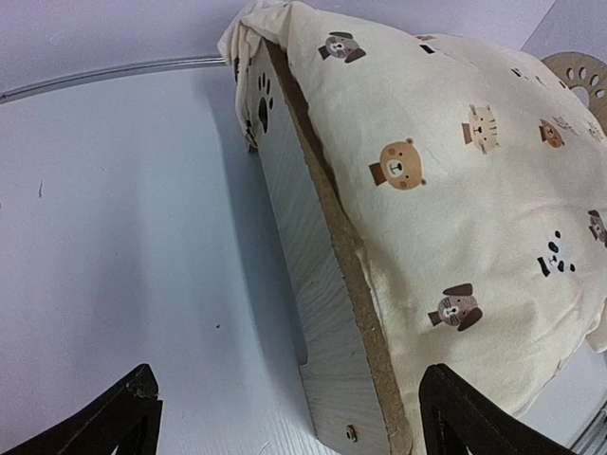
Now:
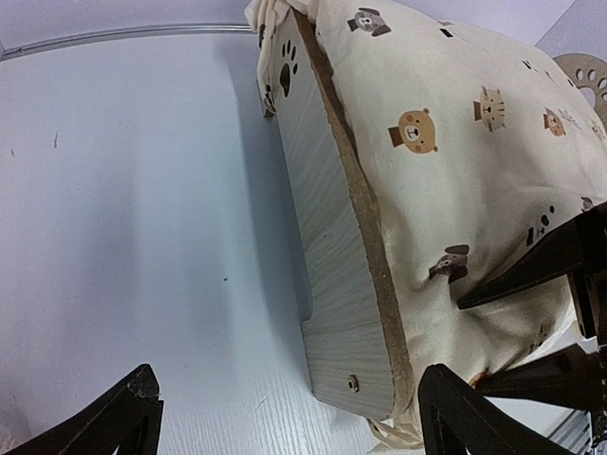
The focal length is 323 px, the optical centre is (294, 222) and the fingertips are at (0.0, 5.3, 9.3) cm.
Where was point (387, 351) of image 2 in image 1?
[380, 408]
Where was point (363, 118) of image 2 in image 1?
[341, 156]
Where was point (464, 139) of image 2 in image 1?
[454, 167]
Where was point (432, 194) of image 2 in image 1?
[424, 233]
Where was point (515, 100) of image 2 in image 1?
[507, 115]
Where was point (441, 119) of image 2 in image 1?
[427, 149]
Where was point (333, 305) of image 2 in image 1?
[326, 354]
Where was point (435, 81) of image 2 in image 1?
[418, 106]
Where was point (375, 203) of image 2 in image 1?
[361, 247]
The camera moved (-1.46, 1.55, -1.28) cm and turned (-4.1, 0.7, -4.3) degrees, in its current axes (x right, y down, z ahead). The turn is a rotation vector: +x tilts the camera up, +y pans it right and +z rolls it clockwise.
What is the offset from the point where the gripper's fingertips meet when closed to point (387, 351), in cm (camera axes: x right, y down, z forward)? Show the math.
Match in image 1: (380, 408)
Lens distortion: too large to triangulate
Depth ≈ 15.2 cm
Right of the camera ≈ 4.8 cm
Down from the camera ≈ 6.6 cm
From the fingertips = (right, down, depth) − fingertips = (4.8, 6.6, 15.2) − (0.0, 5.3, 9.3) = (4.8, 1.3, 5.9) cm
Is that point where the fingertips would close? no
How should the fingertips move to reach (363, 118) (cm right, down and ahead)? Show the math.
Match in image 1: (341, 156)
Lens distortion: too large to triangulate
Depth ≈ 18.6 cm
Right of the camera ≈ 4.2 cm
Down from the camera ≈ -6.3 cm
From the fingertips = (right, down, depth) − fingertips = (4.2, -6.3, 18.6) − (0.0, 5.3, 9.3) = (4.2, -11.6, 9.3) cm
Is that point where the fingertips would close? no
